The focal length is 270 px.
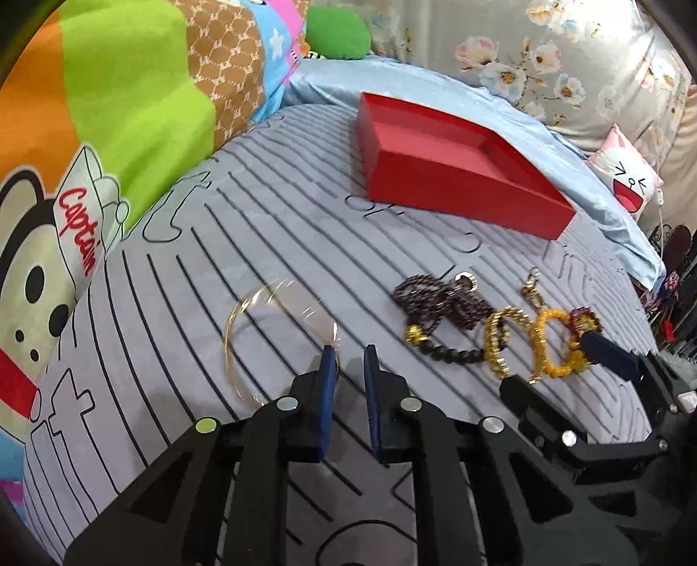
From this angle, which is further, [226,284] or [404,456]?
[226,284]

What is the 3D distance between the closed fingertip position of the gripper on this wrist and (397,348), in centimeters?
3.0

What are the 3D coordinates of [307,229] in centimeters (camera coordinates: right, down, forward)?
(-2.9, -3.8, 18.5)

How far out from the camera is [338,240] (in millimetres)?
184

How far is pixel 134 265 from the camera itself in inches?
5.47

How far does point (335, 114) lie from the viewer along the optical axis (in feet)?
1.20

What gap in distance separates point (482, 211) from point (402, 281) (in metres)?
0.12

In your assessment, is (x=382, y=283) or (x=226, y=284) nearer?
(x=226, y=284)

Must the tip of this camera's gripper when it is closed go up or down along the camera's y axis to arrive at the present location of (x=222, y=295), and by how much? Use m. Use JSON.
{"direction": "up", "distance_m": 0.028}

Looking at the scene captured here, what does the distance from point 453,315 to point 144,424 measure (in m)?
0.19

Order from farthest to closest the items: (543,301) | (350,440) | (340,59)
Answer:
(340,59)
(543,301)
(350,440)

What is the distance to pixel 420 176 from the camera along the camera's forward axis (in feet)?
0.65

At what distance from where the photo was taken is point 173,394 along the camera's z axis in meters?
0.10

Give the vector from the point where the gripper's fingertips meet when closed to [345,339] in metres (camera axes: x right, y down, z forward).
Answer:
(-0.001, -0.004, 0.010)

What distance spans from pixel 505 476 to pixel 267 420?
0.215ft

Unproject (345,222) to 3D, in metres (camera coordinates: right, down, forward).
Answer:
(-0.002, -0.045, 0.196)

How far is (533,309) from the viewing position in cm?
18.1

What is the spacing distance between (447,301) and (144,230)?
221mm

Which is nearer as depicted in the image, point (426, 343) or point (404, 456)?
point (404, 456)

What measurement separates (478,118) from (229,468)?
0.68 m

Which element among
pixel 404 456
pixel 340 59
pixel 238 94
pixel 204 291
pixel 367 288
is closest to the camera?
pixel 404 456

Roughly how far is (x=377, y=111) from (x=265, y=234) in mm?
309

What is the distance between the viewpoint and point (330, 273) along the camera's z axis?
6.51 inches

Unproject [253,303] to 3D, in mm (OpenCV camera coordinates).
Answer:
(-53, 11, 143)

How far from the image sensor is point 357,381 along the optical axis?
128 millimetres

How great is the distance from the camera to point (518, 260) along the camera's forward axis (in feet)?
0.70

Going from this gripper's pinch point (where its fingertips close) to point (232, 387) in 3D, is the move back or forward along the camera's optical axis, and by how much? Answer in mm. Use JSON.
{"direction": "back", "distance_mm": 18}
